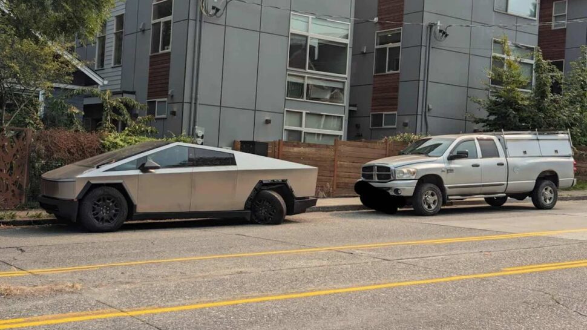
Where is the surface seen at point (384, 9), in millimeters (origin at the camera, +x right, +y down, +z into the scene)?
(3662, -6254, 24094)

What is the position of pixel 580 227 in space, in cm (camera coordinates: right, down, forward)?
(586, 128, 1226)

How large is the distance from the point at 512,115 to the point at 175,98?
11.8 meters

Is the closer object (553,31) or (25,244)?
(25,244)

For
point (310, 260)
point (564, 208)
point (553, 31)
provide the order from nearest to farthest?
point (310, 260)
point (564, 208)
point (553, 31)

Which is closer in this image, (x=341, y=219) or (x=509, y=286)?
(x=509, y=286)

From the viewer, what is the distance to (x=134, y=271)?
283 inches

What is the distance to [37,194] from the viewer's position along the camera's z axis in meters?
13.0

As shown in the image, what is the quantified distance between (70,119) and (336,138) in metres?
8.09

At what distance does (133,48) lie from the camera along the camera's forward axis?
20953 mm

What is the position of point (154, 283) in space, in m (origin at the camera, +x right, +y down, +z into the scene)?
(-1.52, 1.30, 6.56)

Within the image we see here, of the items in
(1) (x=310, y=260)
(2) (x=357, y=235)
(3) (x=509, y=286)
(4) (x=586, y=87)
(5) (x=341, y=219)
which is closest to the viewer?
(3) (x=509, y=286)

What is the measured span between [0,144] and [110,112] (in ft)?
13.9

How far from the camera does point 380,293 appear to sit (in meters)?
6.36

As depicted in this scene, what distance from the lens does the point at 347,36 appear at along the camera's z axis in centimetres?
2119

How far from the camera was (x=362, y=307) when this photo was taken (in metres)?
5.78

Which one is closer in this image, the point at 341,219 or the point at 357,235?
the point at 357,235

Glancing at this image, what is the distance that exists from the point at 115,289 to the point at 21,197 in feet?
24.9

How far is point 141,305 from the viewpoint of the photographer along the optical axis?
5.64 metres

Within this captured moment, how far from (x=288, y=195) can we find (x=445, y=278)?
5497 millimetres

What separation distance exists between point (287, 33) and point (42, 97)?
7.87 m

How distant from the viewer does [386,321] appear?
5.37 metres

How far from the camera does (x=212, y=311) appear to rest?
5.51m
